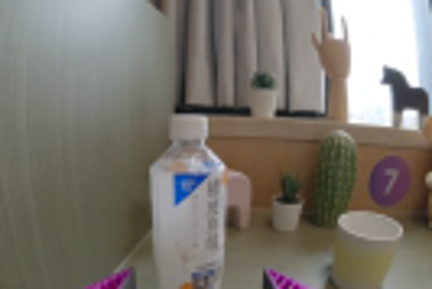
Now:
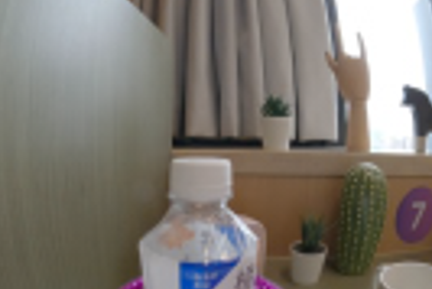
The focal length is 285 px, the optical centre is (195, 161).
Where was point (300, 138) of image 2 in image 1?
[289, 108]
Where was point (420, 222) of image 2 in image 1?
[393, 188]
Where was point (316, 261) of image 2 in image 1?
[294, 211]
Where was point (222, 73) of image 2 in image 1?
[219, 49]
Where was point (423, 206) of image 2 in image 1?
[396, 173]
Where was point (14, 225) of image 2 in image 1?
[62, 162]
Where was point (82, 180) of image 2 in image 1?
[107, 134]
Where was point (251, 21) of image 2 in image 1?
[247, 2]
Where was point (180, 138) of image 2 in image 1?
[181, 105]
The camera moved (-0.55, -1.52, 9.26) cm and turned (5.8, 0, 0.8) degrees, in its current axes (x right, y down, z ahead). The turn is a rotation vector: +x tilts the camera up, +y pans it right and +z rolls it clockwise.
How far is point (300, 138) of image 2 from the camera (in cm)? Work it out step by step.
Match in image 1: (289, 108)
Lens distortion: too large to triangulate
Depth: about 75.6 cm
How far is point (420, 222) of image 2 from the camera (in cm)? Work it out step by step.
Match in image 1: (393, 188)
Lens distortion: too large to triangulate
Depth: about 42.8 cm
